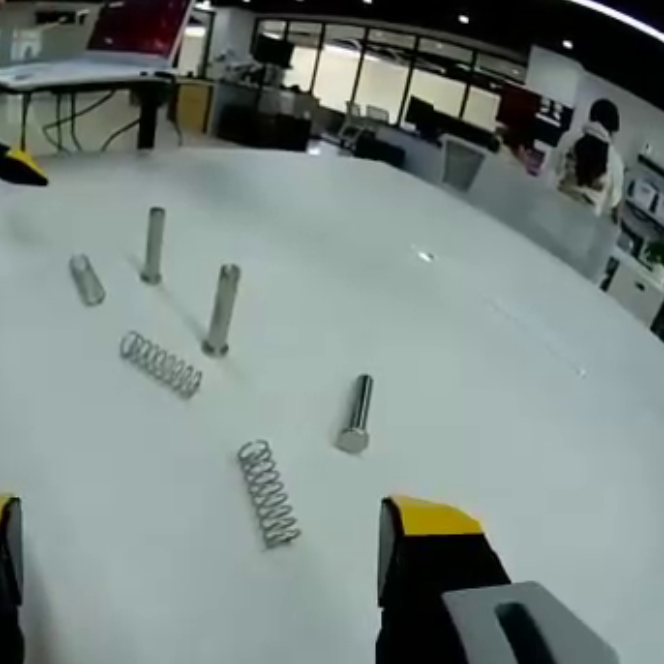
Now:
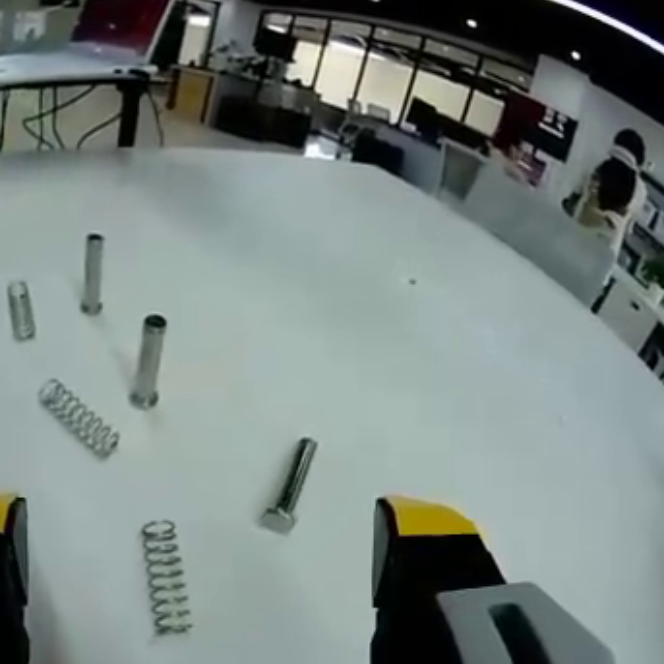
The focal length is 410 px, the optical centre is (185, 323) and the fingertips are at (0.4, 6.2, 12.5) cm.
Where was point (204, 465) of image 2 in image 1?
[279, 400]
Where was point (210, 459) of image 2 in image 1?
[283, 395]
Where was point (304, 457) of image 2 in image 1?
[366, 390]
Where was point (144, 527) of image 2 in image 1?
[239, 451]
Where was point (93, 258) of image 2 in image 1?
[156, 229]
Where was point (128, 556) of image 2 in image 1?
[223, 482]
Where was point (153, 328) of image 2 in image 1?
[227, 279]
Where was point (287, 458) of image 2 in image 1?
[351, 391]
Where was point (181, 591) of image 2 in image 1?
[283, 504]
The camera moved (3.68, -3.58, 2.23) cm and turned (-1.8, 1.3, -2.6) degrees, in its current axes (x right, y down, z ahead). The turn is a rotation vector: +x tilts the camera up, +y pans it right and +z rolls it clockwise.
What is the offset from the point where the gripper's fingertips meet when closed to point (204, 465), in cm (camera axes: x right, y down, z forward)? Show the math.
Match in image 1: (279, 400)
Lens distortion: small
Without the rotation = (279, 400) rotated by (1.8, -1.3, 2.6) degrees = (266, 390)
Parallax in y = 390 − 465 = -75 px
Pixels from centre = 390 − 323 = 67 px
Depth = (focal length × move down − pixels from centre × move ahead) ÷ parallax = (410 × (-3.58) − 67 × 2.23) ÷ (-75) = (-1467.8 − 149.41) ÷ (-75) = -1617.21 ÷ (-75) = 21.6 cm
Right of the camera ≈ 1.0 cm
Down from the camera ≈ 7.9 cm
From the fingertips = (right, down, depth) − fingertips = (1.0, 7.9, 21.6) − (0.4, 6.2, 12.5) = (0.6, 1.7, 9.1) cm
Would the fingertips close on that exact spot? no
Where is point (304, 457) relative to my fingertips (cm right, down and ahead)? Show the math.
Match in image 1: (366, 390)
Lens distortion: large, but it has little effect on this depth
Without the rotation = (366, 390) rotated by (1.8, -1.3, 2.6) degrees = (351, 384)
Parallax in y = 384 − 457 = -73 px
Pixels from centre = 384 − 323 = 61 px
Depth = (focal length × move down − pixels from centre × move ahead) ÷ parallax = (410 × (-3.58) − 61 × 2.23) ÷ (-73) = (-1467.8 − 136.03) ÷ (-73) = -1603.83 ÷ (-73) = 22.0 cm
Right of the camera ≈ 6.9 cm
Down from the camera ≈ 7.8 cm
From the fingertips = (right, down, depth) − fingertips = (6.9, 7.8, 22.0) − (0.4, 6.2, 12.5) = (6.5, 1.6, 9.5) cm
Would the fingertips close on that exact spot? no
